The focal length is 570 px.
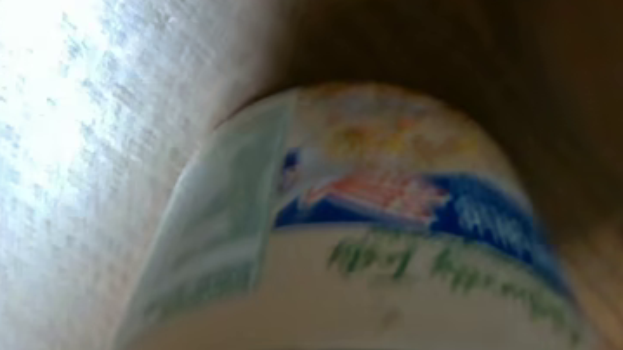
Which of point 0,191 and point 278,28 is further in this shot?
point 0,191

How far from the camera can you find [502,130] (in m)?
0.10

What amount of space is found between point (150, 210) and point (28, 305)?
0.05 metres

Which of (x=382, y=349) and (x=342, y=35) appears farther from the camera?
(x=342, y=35)

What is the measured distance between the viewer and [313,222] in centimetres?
6.4

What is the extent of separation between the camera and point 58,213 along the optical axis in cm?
11.4

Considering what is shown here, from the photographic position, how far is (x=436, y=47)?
0.09m

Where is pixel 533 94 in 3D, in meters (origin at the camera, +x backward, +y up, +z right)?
(-0.095, 0.013, 0.037)

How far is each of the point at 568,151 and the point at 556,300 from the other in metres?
0.04

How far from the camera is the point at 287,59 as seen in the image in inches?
3.70

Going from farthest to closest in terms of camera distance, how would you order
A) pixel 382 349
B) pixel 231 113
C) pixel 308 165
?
1. pixel 231 113
2. pixel 308 165
3. pixel 382 349

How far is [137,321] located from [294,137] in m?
0.03

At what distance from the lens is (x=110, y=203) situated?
0.11 m

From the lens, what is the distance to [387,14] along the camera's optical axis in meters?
0.09

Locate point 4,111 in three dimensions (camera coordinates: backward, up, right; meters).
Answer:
(-0.102, 0.011, -0.056)

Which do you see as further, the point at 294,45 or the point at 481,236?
the point at 294,45

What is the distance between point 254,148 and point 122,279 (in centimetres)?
5.9

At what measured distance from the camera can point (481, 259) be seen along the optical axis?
0.202ft

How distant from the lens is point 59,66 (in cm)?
9.7

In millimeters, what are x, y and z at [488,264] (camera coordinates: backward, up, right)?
(-61, -10, 19)

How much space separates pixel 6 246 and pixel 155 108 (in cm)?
5.2

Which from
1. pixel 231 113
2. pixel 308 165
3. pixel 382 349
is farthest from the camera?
pixel 231 113
